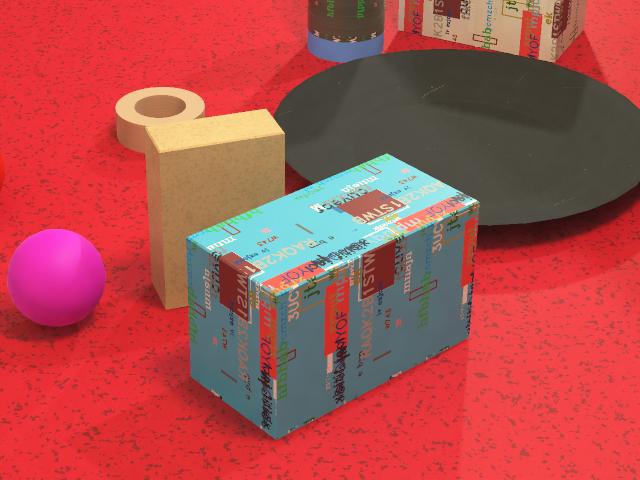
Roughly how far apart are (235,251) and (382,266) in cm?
6.8

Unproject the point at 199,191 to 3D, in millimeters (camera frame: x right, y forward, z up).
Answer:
(-60, 776, 24)

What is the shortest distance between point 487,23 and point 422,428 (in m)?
0.433

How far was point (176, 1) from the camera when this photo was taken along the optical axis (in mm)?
1156

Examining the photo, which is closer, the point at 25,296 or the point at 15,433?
the point at 15,433

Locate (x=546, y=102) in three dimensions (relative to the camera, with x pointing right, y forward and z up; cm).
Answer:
(14.5, 99.9, 8.8)

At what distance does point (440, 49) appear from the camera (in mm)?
1043

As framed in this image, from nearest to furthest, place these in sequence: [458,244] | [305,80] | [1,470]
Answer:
[1,470], [458,244], [305,80]

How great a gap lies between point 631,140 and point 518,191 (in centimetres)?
8.5

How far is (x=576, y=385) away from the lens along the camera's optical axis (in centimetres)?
75.5

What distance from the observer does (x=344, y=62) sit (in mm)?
1068

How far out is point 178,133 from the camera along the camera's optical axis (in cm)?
77.3

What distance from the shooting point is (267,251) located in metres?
0.703

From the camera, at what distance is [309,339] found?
0.701 m

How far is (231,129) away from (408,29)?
36.2 cm

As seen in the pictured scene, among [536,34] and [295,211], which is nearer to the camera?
[295,211]

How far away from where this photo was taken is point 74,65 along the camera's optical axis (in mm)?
1058
